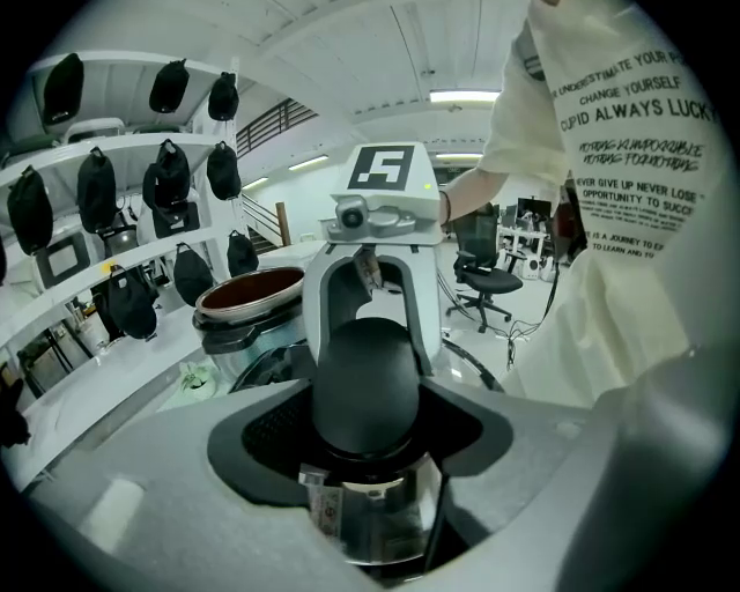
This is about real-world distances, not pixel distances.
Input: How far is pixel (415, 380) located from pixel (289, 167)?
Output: ~5.5 m
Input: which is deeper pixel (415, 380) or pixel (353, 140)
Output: Probably pixel (353, 140).
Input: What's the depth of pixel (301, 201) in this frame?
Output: 4.3 m.
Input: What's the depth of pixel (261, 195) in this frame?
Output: 4.4 m, roughly.
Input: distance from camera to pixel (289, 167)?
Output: Roughly 3.9 m.
